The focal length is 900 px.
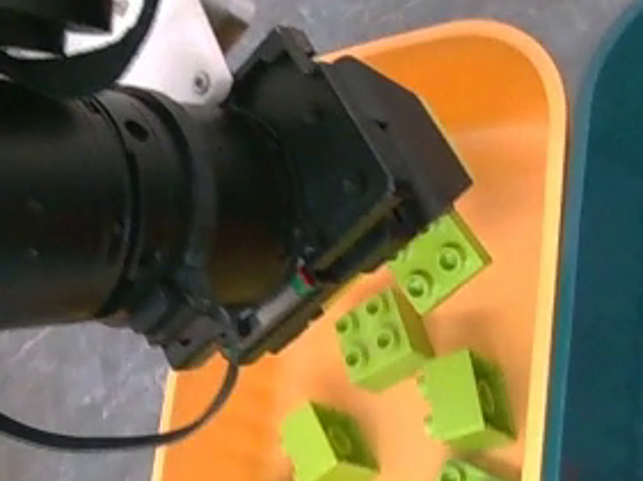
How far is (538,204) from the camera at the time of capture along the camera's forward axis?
37.0 cm

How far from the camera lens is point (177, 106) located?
219 mm

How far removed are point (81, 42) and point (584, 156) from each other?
172 mm

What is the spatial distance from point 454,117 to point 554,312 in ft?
0.436

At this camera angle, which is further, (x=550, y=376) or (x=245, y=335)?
(x=550, y=376)

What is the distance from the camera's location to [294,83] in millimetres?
244

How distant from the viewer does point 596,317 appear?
0.300 metres

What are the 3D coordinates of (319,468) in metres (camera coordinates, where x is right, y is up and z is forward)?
(-0.001, -0.091, 0.349)

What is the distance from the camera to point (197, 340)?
255 mm

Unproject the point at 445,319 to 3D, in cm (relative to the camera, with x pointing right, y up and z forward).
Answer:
(5.1, -3.3, 37.7)

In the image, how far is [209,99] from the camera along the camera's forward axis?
25.6cm

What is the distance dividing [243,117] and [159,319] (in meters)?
0.058

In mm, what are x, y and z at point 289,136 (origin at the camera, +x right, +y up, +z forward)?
(-9, 27, 244)

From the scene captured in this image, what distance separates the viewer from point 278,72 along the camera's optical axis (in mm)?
247

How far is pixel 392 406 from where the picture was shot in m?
0.377

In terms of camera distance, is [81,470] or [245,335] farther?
[81,470]

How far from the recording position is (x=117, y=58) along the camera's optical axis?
0.193m

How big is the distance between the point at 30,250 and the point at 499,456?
0.733 ft

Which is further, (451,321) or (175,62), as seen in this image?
(451,321)

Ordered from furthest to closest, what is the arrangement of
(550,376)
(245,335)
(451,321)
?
1. (451,321)
2. (550,376)
3. (245,335)

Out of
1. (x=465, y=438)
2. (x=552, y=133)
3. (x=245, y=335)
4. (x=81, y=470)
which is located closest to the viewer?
(x=245, y=335)

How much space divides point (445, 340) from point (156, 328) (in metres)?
0.177

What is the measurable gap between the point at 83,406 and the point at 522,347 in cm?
26.2
